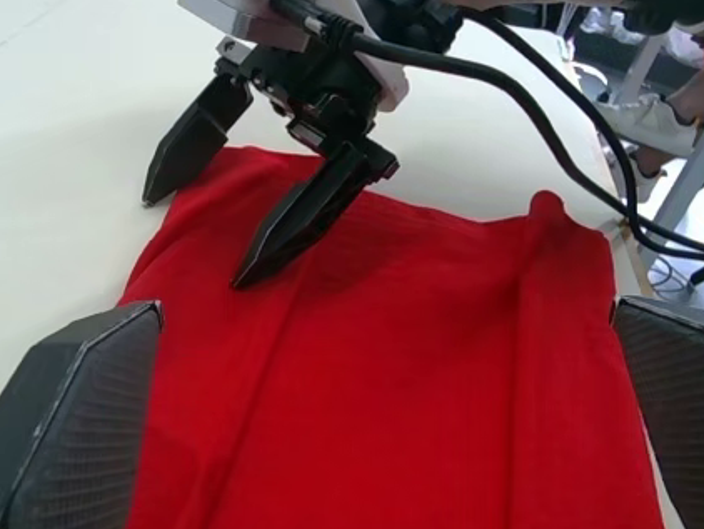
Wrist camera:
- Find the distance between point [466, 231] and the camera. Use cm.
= 33.0
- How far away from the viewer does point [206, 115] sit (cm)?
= 31.0
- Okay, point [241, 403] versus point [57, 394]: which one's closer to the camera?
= point [57, 394]
